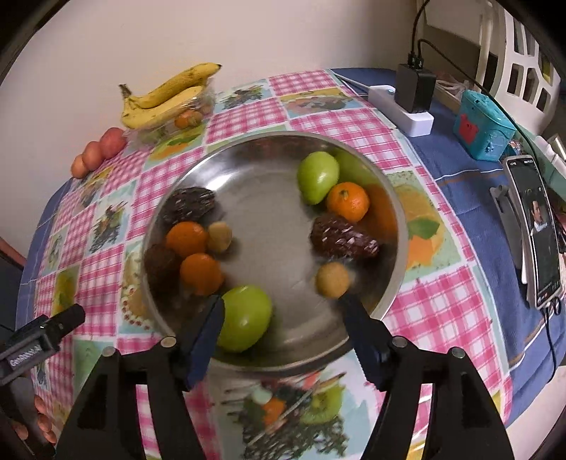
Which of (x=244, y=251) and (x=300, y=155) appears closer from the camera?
(x=244, y=251)

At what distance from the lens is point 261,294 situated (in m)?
0.148

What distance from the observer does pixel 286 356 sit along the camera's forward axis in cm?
13.2

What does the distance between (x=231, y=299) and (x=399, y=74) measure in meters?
0.327

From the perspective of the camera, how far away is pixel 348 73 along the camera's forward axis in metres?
0.361

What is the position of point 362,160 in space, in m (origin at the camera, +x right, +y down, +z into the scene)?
(0.074, -0.075, 0.180)

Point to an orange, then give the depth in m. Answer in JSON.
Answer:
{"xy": [347, 201], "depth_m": 0.167}

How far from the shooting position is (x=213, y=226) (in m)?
0.189

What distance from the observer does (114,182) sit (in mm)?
307

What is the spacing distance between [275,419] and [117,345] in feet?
0.607

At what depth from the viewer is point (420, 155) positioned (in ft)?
0.686

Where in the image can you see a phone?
(535,229)

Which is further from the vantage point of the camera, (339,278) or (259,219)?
(259,219)

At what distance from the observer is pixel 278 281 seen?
17.7cm

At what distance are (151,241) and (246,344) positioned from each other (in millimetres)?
135

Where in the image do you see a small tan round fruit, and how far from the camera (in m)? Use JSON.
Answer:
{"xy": [332, 281], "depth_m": 0.149}

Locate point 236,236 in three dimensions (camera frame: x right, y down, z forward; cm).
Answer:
(-4.3, -0.6, 20.5)

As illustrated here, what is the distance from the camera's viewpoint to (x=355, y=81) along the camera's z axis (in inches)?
13.09

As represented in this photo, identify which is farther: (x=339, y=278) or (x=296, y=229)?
(x=296, y=229)

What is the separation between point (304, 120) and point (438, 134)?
202 millimetres

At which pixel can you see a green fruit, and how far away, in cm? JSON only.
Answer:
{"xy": [245, 318], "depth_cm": 13.5}

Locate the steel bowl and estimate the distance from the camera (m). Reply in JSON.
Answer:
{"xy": [269, 166], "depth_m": 0.234}
